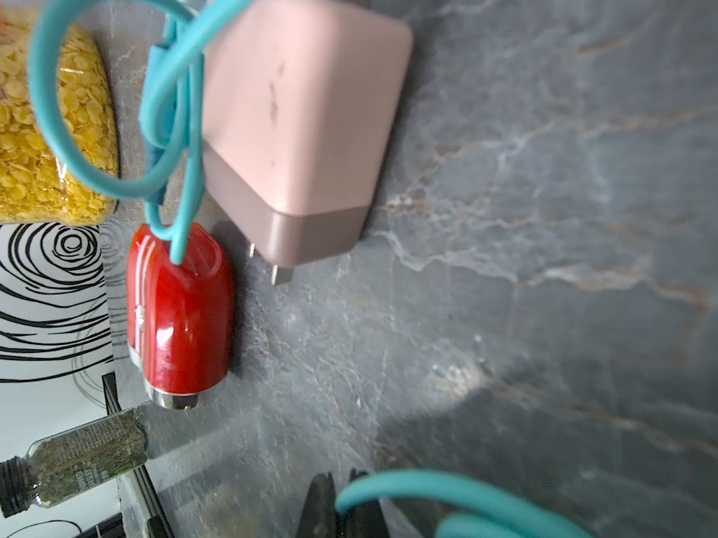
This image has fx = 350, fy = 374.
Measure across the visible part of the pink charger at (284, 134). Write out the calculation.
Physical span: about 4.2 cm
Edges: (203, 113), (382, 160)
Span in pixels = sqrt((382 - 203)^2 + (160 - 113)^2) = 185 px
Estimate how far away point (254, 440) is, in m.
0.160
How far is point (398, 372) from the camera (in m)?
0.089
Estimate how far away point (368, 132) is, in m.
0.068
